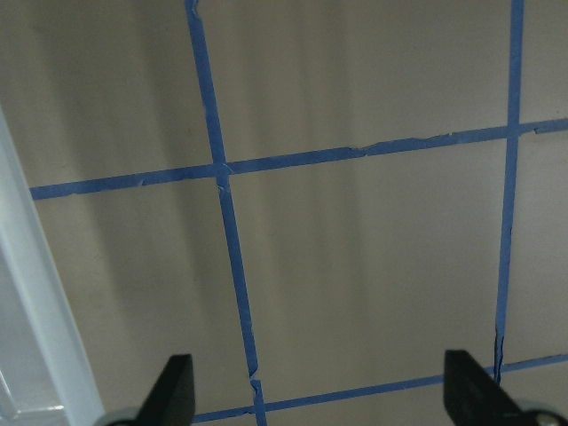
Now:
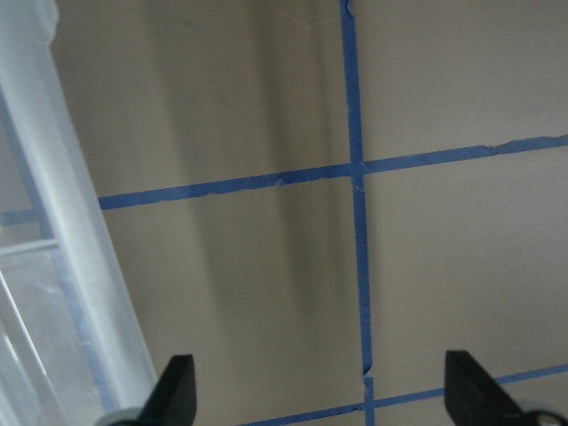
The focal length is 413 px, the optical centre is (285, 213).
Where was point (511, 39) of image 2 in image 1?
[366, 41]
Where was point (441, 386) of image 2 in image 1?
[333, 390]
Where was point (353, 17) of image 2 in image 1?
[200, 19]
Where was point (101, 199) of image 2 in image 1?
out of view
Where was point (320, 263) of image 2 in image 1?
[193, 264]
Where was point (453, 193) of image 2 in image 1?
[323, 195]
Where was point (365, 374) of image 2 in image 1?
[251, 377]
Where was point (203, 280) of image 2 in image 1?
[73, 280]
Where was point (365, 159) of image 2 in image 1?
[228, 160]
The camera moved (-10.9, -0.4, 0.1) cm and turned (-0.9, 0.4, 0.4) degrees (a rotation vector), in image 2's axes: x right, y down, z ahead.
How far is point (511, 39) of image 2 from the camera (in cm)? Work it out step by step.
Same point in image 1: (366, 41)
Lens distortion: small
With the camera's turn undone = (366, 41) rotated by (0.9, -0.4, -0.4) degrees = (362, 33)
Shift in x = 362 - 511 = -149 px
Pixels from centre = 362 - 285 = 77 px
Depth = (focal length · move right - pixels from centre · move ahead) / shift = (413 · (-10.9) - 77 · 0.1) / (-149) = (-4501.7 - 7.7) / (-149) = -4509.4 / (-149) = 30.3 cm
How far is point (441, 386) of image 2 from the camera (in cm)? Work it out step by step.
Same point in image 1: (333, 390)
Lens distortion: small
With the camera's turn undone = (333, 390) rotated by (0.9, -0.4, -0.4) degrees = (331, 382)
Shift in x = 331 - 441 = -110 px
Pixels from centre = 331 - 285 = 46 px
Depth = (focal length · move right - pixels from centre · move ahead) / shift = (413 · (-10.9) - 46 · 0.1) / (-110) = (-4501.7 - 4.6) / (-110) = -4506.3 / (-110) = 41.0 cm
